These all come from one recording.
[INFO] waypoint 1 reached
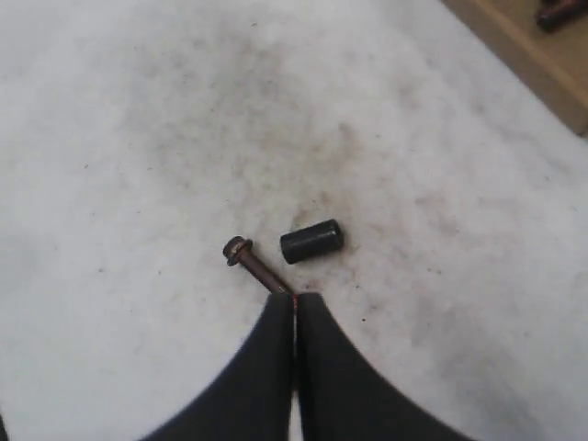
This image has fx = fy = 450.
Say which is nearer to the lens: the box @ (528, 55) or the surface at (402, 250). the box @ (528, 55)
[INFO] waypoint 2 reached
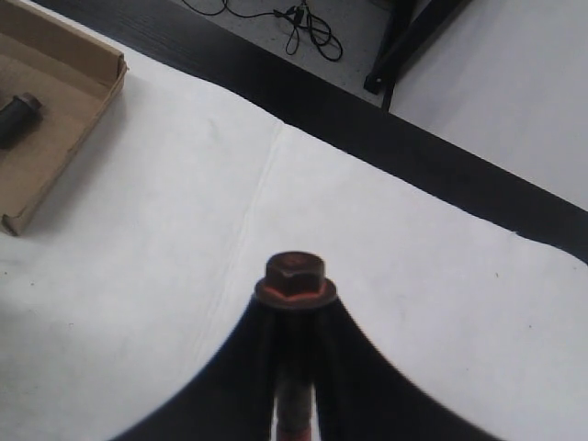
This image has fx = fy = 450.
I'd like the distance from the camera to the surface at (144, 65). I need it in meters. approximately 0.398m
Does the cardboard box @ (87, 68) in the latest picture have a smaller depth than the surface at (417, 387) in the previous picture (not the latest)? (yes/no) no
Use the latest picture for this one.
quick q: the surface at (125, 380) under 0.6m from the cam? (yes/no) yes
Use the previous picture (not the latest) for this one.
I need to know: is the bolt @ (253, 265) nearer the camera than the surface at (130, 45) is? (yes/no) yes
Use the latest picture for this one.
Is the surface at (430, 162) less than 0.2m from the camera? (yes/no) no
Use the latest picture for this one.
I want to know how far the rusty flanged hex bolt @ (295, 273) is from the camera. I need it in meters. approximately 0.109m
